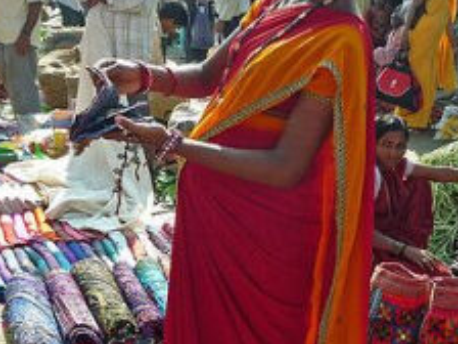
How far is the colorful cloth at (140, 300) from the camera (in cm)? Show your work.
Opposite edges: (117, 262), (159, 338)
Actual span: about 40.8 cm
Span in the image = sqrt((159 - 117)^2 + (338 - 262)^2) = 87 px
Focal length: about 830 px
Depth = focal length * actual span / span in the image = 830 * 40.8 / 87 = 389.2 cm
